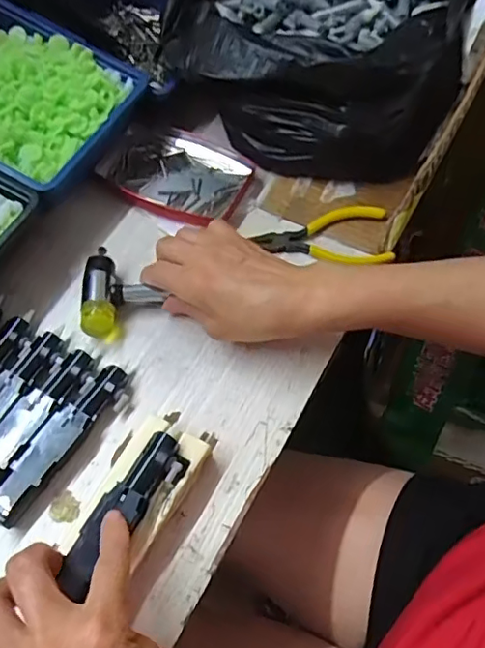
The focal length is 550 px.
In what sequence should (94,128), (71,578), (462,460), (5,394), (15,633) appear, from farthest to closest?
(462,460) → (94,128) → (5,394) → (71,578) → (15,633)

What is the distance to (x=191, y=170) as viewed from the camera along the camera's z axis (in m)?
0.480

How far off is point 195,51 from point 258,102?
0.060 meters

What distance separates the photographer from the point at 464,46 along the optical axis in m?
0.447

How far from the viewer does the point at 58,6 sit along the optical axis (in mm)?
484

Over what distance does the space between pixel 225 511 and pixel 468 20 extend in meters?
0.401

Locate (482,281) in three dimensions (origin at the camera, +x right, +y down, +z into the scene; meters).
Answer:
(0.142, -0.024, 0.339)

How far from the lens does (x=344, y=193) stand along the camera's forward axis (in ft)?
1.538

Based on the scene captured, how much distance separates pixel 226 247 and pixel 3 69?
235mm

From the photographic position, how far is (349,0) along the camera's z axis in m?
0.488

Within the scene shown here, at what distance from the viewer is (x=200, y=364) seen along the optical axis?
1.273 feet

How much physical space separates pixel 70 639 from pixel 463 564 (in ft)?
0.895

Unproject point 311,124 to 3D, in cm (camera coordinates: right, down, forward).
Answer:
(5.2, -15.2, 43.9)

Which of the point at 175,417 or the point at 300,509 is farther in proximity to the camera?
the point at 300,509

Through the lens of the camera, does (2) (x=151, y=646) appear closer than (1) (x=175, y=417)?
Yes

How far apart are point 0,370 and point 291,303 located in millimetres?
199

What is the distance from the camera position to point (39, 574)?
0.239 meters

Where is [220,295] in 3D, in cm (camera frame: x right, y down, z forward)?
(-1.4, -1.7, 34.9)

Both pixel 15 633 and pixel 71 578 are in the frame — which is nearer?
pixel 15 633

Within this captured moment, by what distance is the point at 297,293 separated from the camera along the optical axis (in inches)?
13.71

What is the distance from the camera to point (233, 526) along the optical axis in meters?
0.330

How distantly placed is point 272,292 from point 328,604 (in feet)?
0.878

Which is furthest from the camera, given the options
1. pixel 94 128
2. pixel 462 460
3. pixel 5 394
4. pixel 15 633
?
pixel 462 460
